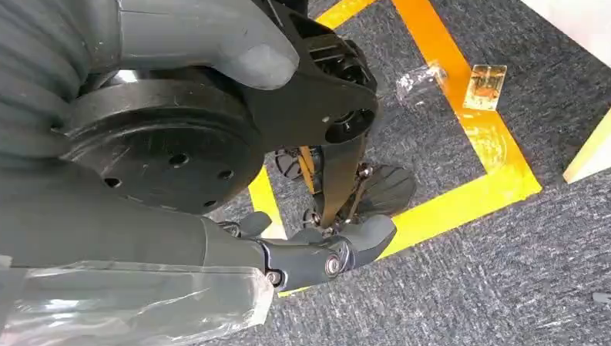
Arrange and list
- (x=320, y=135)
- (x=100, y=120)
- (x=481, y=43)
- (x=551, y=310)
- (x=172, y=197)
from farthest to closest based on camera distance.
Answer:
(x=481, y=43) → (x=551, y=310) → (x=320, y=135) → (x=172, y=197) → (x=100, y=120)

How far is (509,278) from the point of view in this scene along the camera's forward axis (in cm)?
53.0

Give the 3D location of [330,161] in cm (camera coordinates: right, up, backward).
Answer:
(2.8, 1.3, -37.1)

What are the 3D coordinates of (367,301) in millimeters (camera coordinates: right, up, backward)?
(116, -241, -622)

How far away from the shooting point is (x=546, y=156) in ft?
1.79

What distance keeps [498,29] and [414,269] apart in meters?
0.48

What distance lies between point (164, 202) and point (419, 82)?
591mm

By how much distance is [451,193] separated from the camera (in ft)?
1.96

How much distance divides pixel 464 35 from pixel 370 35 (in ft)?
0.65

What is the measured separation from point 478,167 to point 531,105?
0.14 m

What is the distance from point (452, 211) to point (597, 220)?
7.91 inches

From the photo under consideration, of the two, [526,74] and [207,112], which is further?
[526,74]

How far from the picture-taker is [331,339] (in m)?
0.64

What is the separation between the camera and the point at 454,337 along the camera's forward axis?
0.55m

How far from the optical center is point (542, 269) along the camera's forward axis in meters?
0.52

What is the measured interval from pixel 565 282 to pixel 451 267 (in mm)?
158

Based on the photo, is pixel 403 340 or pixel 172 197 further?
pixel 403 340

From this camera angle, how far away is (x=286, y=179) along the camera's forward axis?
76.7 centimetres

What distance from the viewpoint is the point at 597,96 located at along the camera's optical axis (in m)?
0.53

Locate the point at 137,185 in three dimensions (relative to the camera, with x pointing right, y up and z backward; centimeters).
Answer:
(-8.4, -0.6, -16.5)

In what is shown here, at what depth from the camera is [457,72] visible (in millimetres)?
645

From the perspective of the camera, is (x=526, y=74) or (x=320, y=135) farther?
(x=526, y=74)

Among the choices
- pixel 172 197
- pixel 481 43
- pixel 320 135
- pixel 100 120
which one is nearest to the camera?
pixel 100 120
